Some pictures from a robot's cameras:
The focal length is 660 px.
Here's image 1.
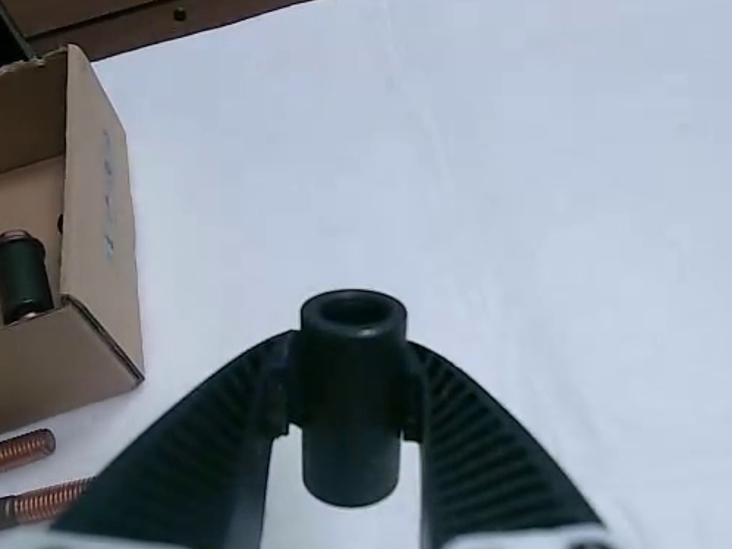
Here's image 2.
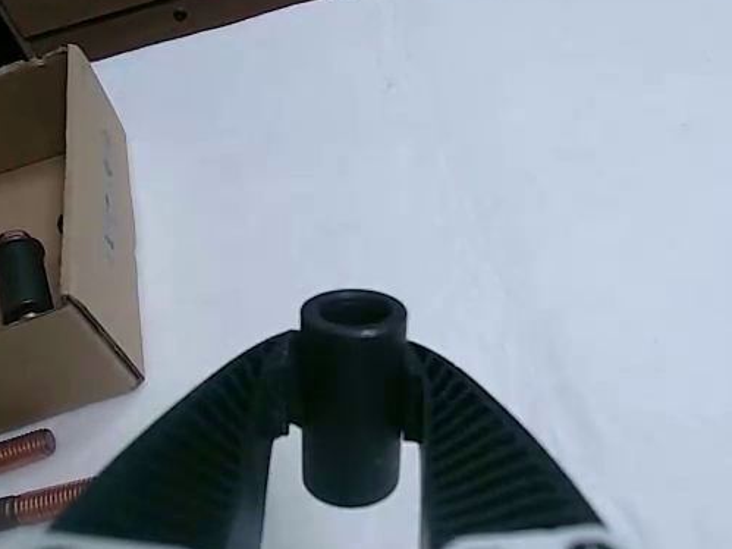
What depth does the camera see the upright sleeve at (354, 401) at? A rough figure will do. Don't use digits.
Five inches.
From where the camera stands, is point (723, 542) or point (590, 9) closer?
Point (723, 542).
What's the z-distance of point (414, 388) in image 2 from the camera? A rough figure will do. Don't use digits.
Five inches.
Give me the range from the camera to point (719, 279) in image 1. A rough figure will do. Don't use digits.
Eight inches.
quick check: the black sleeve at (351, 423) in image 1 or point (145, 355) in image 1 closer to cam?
The black sleeve at (351, 423) in image 1.
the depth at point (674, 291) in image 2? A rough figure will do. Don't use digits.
Eight inches.
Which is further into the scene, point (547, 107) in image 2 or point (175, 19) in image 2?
Point (175, 19) in image 2.
